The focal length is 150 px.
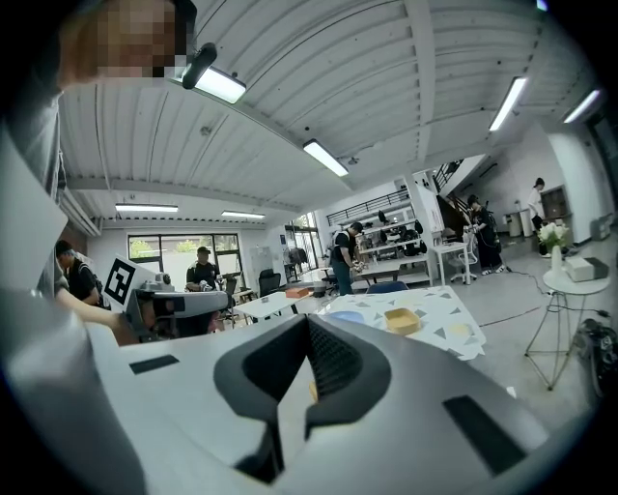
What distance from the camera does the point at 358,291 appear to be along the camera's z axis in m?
3.393

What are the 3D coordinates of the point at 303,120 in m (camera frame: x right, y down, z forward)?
(-0.076, -1.652, 1.576)

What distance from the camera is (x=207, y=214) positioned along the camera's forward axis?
11.777 feet

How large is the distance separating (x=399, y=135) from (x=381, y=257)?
2.870m

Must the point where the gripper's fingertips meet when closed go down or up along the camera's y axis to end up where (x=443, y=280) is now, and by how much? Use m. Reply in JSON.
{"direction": "down", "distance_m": 0.593}

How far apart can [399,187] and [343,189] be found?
3.877 metres

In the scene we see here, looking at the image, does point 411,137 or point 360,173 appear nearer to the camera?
point 411,137

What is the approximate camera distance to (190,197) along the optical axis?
2.379m

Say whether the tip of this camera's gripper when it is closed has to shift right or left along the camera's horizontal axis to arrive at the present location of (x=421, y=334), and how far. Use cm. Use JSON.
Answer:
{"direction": "right", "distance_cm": 41.0}

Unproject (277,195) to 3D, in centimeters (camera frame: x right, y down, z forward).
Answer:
(-81.7, -127.5, 358.2)

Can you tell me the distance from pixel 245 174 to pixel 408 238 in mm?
3597

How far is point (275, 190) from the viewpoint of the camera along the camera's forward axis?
338.2 centimetres

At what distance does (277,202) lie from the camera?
4.036 metres

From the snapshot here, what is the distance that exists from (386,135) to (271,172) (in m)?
2.230

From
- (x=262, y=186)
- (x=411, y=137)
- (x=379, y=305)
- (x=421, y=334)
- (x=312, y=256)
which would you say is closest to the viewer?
(x=421, y=334)

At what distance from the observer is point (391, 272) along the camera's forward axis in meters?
2.178

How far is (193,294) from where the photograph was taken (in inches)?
5.68

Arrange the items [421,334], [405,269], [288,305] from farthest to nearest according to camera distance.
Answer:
[405,269], [288,305], [421,334]

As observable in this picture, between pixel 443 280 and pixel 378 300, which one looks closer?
pixel 378 300

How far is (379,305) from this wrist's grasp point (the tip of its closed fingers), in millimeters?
842

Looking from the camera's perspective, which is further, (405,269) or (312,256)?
(312,256)

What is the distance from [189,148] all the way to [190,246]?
10.742 feet

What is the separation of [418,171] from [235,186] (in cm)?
422.7

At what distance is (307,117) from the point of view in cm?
154.0

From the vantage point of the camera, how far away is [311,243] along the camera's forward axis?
5.097 metres

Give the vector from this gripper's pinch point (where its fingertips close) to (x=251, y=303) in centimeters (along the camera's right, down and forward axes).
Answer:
(-69.6, 64.7, 152.7)

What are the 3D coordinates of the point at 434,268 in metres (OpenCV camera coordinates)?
(2.678, 0.491, 2.554)
